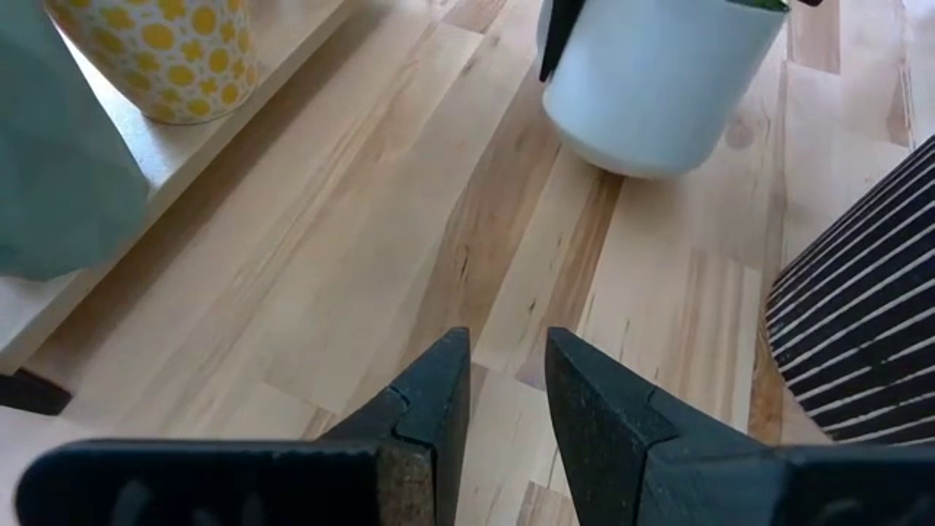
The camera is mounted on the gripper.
[request] How much higher or lower than the tool line is the yellow-dotted mug at (167, 46), as seen by the wrist camera? Give it in centimetres. Digits only. Use signs: + is up.
[reply] 7.6
[request] Teleop check — nudging the hand 20 cm forward, would it still be short of the yellow-dotted mug at (167, 46)?
[reply] no
[request] How far is the yellow-dotted mug at (167, 46) displaced sideways from the gripper fingers? Give it in centimetres. Digits only. Use signs: + is right.
[reply] -13.9
